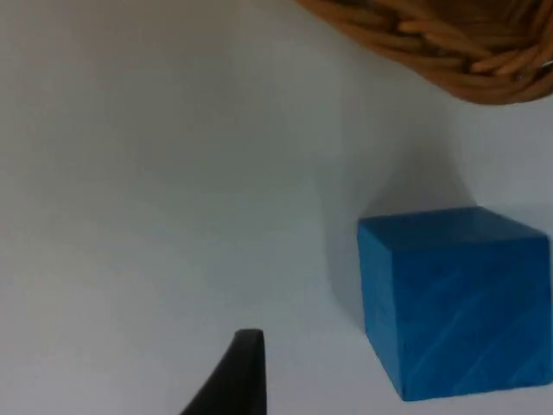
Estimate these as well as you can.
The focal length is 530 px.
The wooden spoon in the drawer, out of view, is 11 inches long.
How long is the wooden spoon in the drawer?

11 inches

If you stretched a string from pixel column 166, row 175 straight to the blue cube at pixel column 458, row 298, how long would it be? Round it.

11 cm

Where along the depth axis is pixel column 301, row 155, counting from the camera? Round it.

19 cm

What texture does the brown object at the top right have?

Woven, like wicker

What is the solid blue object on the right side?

A blue cube

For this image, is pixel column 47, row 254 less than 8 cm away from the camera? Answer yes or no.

no

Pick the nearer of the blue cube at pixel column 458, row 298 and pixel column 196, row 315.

the blue cube at pixel column 458, row 298

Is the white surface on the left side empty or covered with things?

The white surface on the left side is mostly empty.

